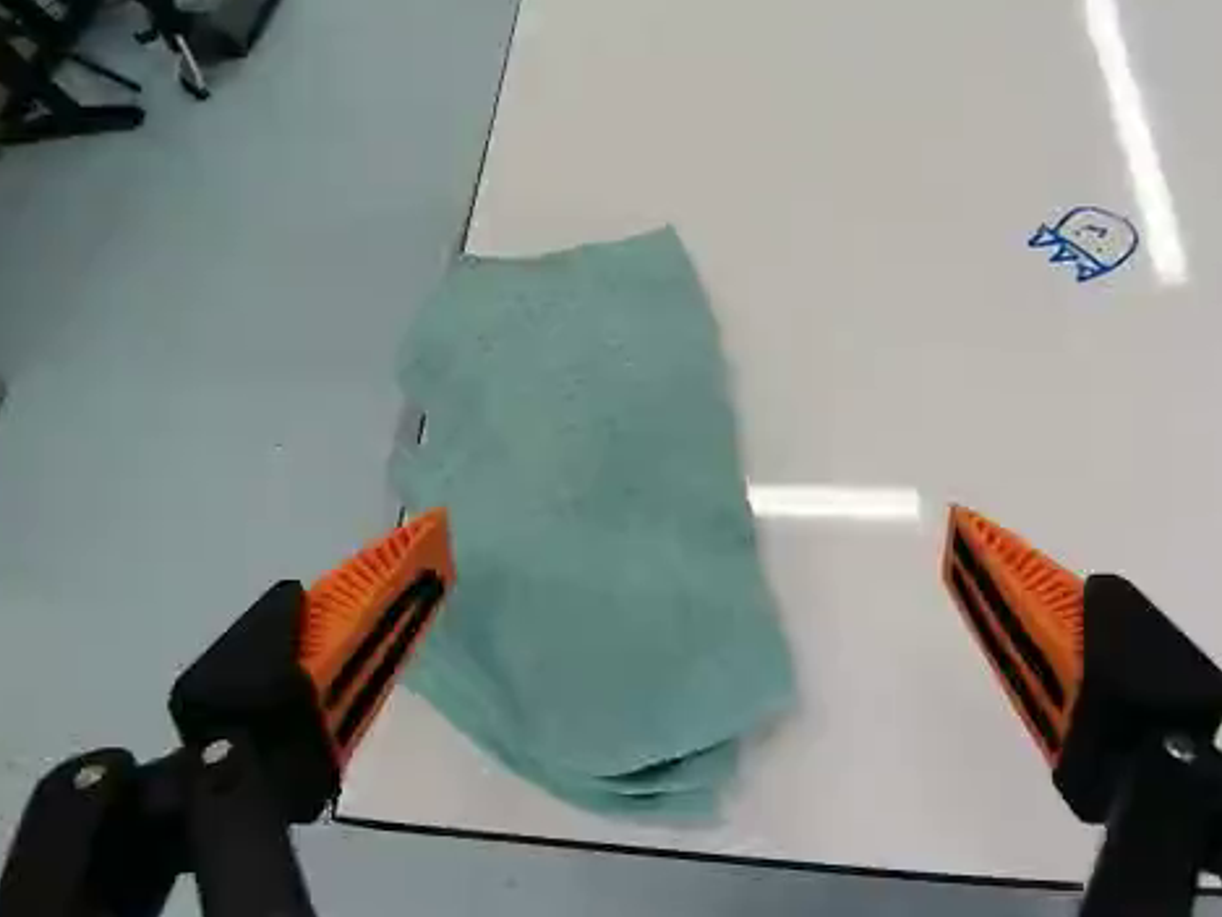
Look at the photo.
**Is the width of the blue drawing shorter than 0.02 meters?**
No

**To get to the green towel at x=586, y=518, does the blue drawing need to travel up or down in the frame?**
Down

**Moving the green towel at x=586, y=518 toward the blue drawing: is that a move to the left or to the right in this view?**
Right

